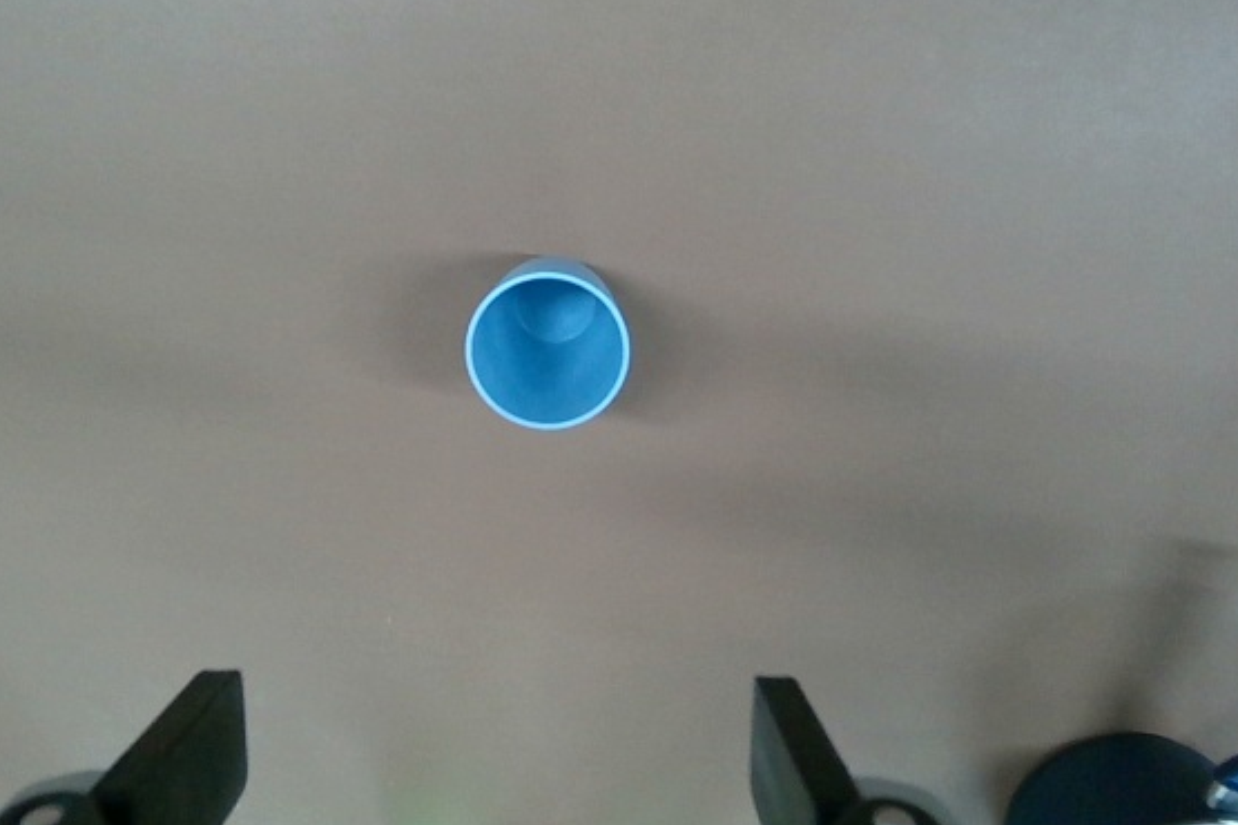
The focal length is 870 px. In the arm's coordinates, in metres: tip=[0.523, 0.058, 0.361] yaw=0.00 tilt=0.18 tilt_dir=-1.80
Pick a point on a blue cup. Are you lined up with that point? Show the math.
Blue cup: at (545, 346)
Where the gripper would land: (563, 308)
Gap right in the picture ≈ -0.011 m
Gap up in the picture ≈ -0.021 m
Picture right, in the arm's axes = (cos(yaw), sin(yaw)) = (cos(0.00), sin(0.00)) = (1.000, 0.000)
Picture up, in the arm's axes = (-sin(yaw), cos(yaw)) = (0.000, 1.000)
Move = gap right × picture right + gap up × picture up = -0.011 × (1.000, 0.000) + (-0.021) × (0.000, 1.000) = (-0.011, -0.021) m
New position = tip + move = (0.523, 0.058) + (-0.011, -0.021) = (0.512, 0.037) m
Distance to move = √((-0.011)² + (-0.021)²) = 0.024 m
Lined up (within 0.02 m)? 0.024 ≥ 0.02, so no
